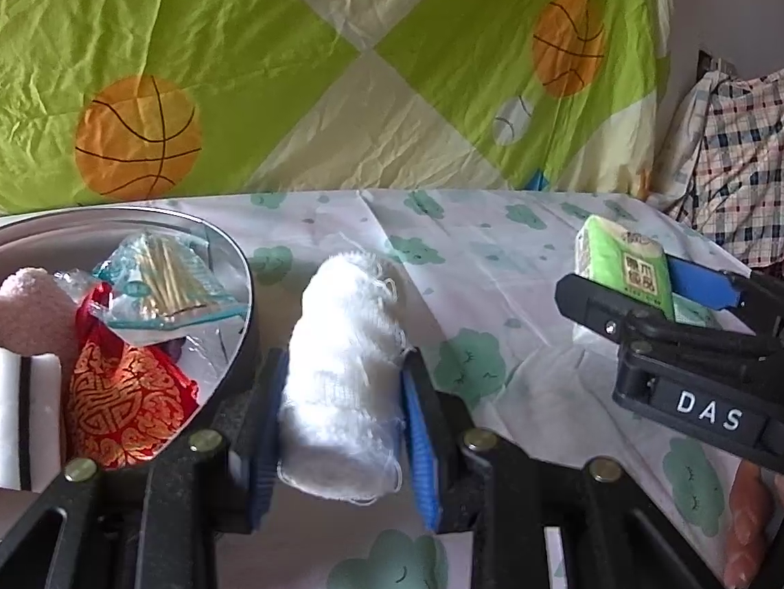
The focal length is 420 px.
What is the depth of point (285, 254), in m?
0.360
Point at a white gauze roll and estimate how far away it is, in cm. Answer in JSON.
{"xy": [341, 416], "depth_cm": 8.9}
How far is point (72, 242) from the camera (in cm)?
28.0
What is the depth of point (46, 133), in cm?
36.0
